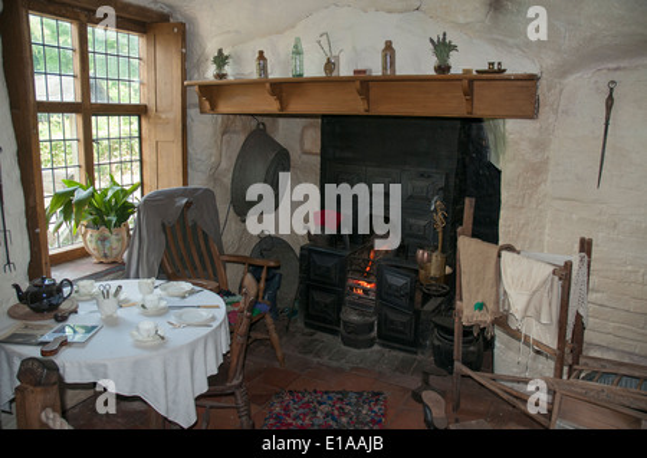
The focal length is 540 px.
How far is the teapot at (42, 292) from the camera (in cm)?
275.4
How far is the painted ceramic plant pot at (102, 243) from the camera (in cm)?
378.6
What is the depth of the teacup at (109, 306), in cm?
277.5
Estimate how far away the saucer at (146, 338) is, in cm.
252.9
